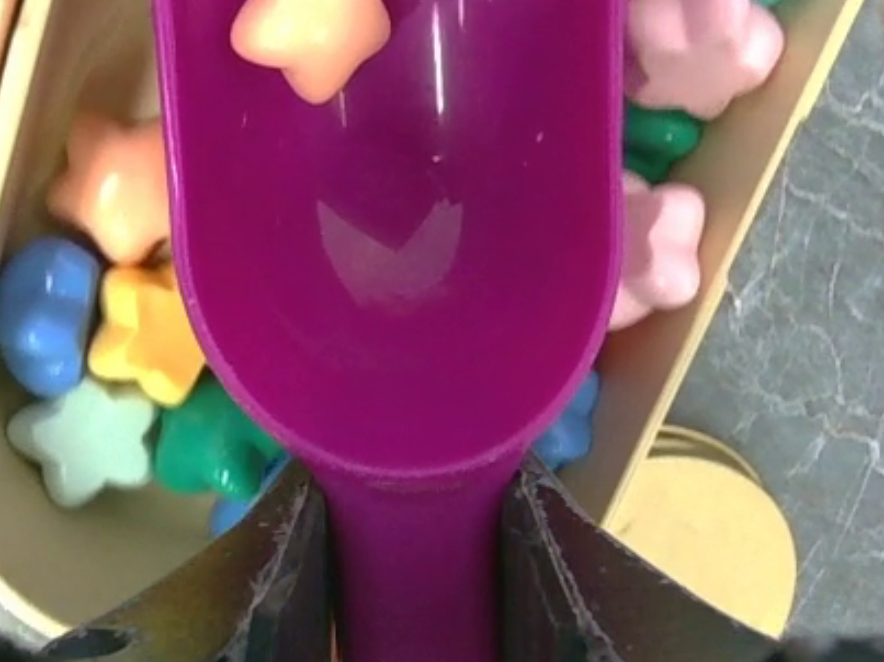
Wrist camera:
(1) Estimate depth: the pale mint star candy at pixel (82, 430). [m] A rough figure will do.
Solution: 0.15 metres
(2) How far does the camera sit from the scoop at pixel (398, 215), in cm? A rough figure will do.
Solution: 15 centimetres
